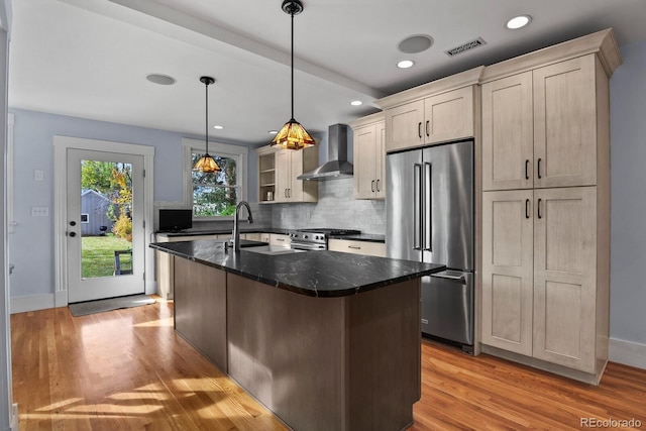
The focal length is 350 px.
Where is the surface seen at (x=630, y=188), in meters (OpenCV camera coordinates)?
(2.39, -0.21, 2.70)

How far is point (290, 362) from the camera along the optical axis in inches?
74.9

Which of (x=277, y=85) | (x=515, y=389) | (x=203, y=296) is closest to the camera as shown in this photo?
(x=515, y=389)

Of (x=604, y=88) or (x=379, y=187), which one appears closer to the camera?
(x=604, y=88)

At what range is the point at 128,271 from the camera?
198 inches

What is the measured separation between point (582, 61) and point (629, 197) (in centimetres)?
114

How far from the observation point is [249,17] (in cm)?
238

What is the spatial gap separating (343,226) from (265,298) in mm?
3181

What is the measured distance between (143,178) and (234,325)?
3607mm

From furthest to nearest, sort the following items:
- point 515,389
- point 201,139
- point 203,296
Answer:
point 201,139, point 203,296, point 515,389

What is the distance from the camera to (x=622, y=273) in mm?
2734

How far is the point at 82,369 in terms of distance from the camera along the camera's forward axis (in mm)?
2680

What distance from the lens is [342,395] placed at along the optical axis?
1605mm

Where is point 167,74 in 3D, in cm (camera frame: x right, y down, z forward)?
(-145, -132, 323)

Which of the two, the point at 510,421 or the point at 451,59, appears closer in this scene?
the point at 510,421

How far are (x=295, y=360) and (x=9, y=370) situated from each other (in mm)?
1390

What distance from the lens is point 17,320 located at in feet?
12.7

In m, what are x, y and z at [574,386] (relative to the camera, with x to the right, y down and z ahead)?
(1.76, 1.19, 2.42)

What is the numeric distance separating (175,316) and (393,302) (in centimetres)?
259

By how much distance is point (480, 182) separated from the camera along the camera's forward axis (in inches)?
115

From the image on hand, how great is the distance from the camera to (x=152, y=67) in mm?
3076

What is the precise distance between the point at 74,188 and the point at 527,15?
5.27 m

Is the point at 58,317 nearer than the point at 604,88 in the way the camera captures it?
No
